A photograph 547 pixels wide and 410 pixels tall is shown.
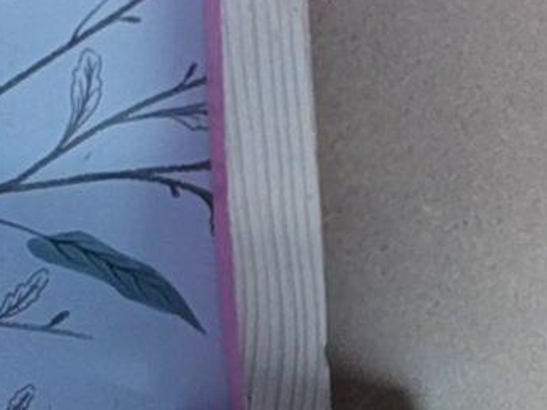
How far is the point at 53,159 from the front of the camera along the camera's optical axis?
0.300 ft

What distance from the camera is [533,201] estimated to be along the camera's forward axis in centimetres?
10.1

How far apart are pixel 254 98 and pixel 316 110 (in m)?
0.014

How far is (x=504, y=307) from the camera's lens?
101 millimetres

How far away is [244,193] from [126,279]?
0.032 m

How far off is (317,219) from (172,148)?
0.031m

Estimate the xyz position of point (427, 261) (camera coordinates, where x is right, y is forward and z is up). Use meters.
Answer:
(0.028, 0.096, -0.011)

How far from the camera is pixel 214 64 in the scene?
82 mm

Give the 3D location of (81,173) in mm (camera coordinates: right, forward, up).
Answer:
(-34, 93, 5)

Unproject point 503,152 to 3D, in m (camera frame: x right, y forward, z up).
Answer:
(0.045, 0.099, 0.010)

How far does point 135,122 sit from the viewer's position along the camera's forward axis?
9.5 cm

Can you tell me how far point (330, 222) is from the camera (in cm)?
9.1

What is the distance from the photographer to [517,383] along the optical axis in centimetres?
10.3

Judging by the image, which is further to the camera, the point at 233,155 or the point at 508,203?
the point at 508,203

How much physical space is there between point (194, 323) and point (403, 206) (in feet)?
0.144

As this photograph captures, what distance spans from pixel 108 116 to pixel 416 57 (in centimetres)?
5.7

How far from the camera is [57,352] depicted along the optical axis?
93 millimetres

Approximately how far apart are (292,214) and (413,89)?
0.110 ft

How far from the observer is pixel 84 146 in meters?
0.093
